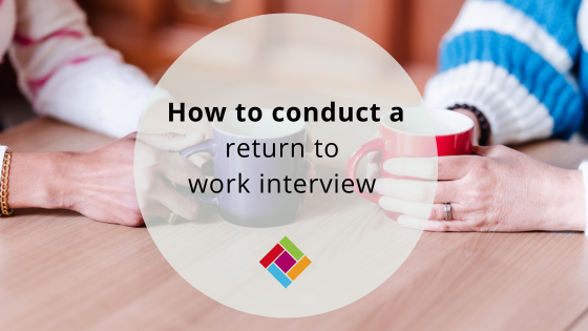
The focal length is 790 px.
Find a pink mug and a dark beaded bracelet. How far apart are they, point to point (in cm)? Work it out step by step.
Pink mug: at (415, 143), depth ≈ 65.0 cm
Dark beaded bracelet: at (480, 120), depth ≈ 84.2 cm
Difference across the image ≈ 10.4 cm
Depth difference = 84.2 − 65.0 = 19.2 cm
Distance = √(difference across the image² + depth difference²) = √(10.4² + 19.2²) = 21.8 cm
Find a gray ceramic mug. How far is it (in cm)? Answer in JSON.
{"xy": [255, 168], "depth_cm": 62.8}
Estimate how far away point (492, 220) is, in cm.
66.9
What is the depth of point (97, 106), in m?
0.88
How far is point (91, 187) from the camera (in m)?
0.69
